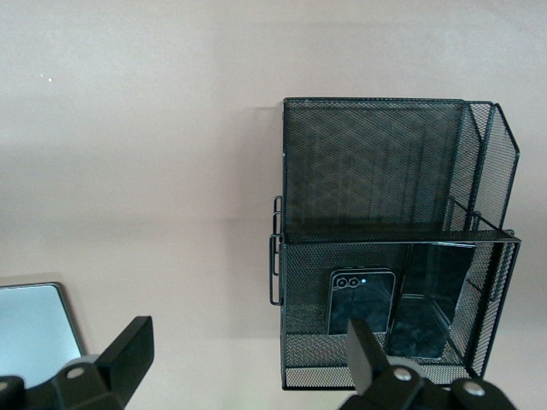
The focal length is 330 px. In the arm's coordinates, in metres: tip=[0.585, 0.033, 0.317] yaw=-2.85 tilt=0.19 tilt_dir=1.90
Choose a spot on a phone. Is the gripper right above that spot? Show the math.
Phone: at (360, 290)
Where the gripper would land: (263, 181)
Error right in the picture ≈ 0.108 m
Error up in the picture ≈ -0.094 m
Picture right, in the arm's axes = (cos(yaw), sin(yaw)) = (cos(-2.85), sin(-2.85)) = (-0.958, -0.287)
Picture up, in the arm's axes = (-sin(yaw), cos(yaw)) = (0.287, -0.958)
Move = error right * picture right + error up * picture up = 0.108 * (-0.958, -0.287) + (-0.094) * (0.287, -0.958) = (-0.130, 0.059) m
New position = tip + move = (0.585, 0.033) + (-0.130, 0.059) = (0.455, 0.092) m
Distance to move = sqrt((-0.130)^2 + 0.059^2) = 0.143 m
Lined up (within 0.02 m)? 0.143 >= 0.02, so no
